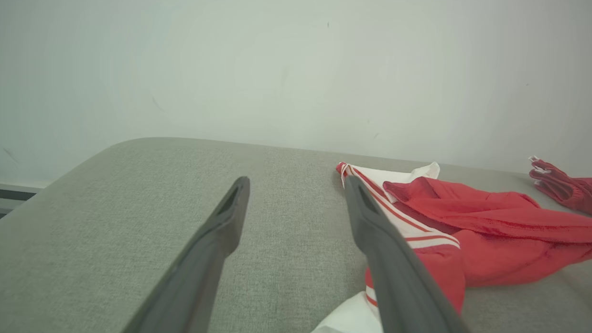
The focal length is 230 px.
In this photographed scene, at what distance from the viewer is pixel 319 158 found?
435 millimetres

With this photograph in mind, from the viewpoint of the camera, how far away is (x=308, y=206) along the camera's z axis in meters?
0.29

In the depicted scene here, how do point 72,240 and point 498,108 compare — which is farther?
point 498,108

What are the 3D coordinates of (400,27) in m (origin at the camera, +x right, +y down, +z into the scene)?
(0.244, -0.324, 0.540)

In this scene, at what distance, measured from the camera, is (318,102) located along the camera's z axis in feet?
1.98

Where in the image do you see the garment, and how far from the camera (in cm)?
[490,229], 24.5 cm

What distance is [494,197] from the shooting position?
0.29 meters

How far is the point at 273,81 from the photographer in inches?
22.69

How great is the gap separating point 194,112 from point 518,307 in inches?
26.74

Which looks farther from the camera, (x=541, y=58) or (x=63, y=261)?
(x=541, y=58)

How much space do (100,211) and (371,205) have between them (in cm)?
30.5

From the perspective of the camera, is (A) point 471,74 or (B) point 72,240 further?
(A) point 471,74

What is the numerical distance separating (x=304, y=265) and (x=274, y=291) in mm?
39

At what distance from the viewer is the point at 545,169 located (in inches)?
17.49

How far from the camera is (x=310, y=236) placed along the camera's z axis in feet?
0.82

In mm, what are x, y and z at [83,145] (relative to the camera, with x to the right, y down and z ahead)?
(-588, -61, 613)

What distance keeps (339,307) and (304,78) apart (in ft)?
1.70

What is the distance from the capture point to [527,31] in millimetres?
551
